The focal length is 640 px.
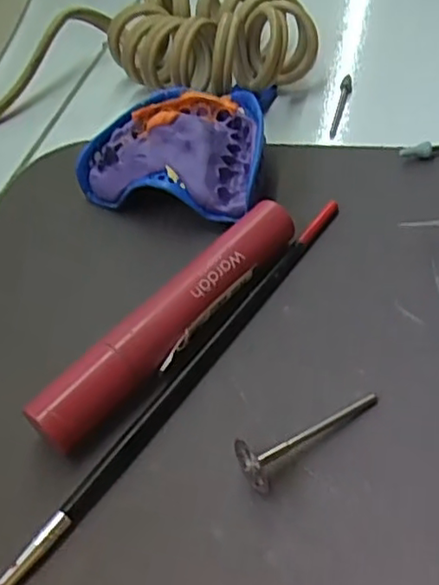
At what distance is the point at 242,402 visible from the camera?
190 millimetres

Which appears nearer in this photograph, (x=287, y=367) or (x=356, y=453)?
(x=356, y=453)

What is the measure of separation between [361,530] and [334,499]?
1.0 cm

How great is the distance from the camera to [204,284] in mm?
202

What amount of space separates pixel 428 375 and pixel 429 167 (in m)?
0.100

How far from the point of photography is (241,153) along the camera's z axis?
9.99 inches

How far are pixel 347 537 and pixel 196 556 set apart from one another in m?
0.039

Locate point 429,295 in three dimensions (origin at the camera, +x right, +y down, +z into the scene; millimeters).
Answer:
(69, 1, 206)

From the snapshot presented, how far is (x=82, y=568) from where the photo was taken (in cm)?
16.3

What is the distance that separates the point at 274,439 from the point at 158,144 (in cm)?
12.2

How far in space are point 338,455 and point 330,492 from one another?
0.011 m

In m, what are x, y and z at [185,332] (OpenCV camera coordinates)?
(-0.010, 0.012, 0.197)

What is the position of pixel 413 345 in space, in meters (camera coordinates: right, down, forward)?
(0.060, 0.016, 0.194)

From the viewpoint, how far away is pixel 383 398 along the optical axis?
18.3cm

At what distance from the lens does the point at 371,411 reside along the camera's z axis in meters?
0.181

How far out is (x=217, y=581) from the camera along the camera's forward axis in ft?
0.515

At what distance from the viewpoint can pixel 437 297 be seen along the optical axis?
0.205 metres

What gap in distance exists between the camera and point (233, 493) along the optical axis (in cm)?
17.1

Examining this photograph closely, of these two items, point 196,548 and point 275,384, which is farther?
point 275,384

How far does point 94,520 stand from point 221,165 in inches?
5.28

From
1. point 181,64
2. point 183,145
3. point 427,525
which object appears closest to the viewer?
point 427,525

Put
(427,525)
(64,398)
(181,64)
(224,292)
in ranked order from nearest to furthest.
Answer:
(427,525) < (64,398) < (224,292) < (181,64)

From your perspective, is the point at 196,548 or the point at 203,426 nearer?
the point at 196,548
